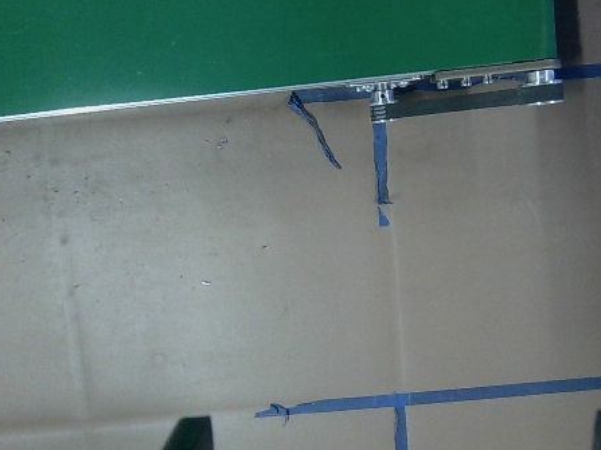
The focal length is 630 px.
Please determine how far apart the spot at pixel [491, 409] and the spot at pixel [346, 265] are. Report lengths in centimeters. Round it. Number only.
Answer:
16
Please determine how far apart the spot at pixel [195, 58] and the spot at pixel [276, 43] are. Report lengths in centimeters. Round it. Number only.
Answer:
5
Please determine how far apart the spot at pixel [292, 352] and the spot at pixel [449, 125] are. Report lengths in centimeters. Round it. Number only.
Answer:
21
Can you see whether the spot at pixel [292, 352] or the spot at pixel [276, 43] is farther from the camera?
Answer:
spot at pixel [292, 352]
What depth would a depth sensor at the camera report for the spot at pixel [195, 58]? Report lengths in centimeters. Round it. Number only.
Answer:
39
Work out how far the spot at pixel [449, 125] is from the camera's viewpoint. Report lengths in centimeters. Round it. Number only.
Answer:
45
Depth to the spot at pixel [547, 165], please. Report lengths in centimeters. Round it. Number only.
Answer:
45
